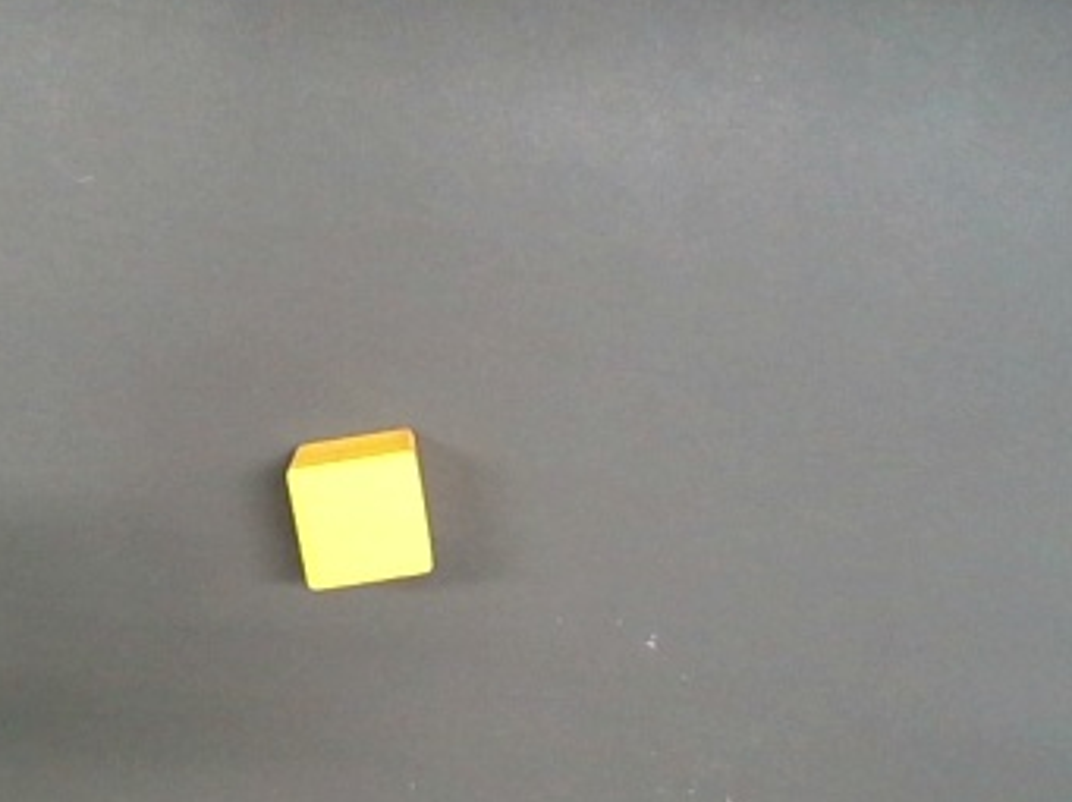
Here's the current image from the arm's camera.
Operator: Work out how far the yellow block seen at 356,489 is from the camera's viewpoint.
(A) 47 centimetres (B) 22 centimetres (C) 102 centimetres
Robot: (A) 47 centimetres
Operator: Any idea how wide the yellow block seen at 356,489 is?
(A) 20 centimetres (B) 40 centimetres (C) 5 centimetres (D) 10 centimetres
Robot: (C) 5 centimetres
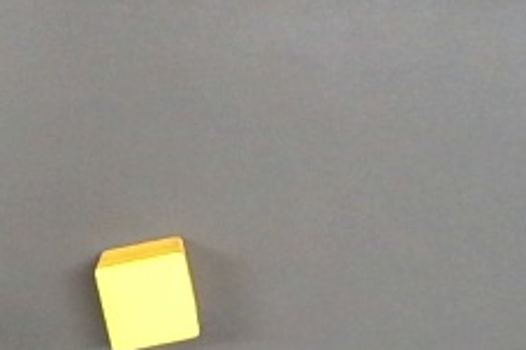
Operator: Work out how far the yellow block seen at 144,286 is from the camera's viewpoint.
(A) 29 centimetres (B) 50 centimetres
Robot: (B) 50 centimetres
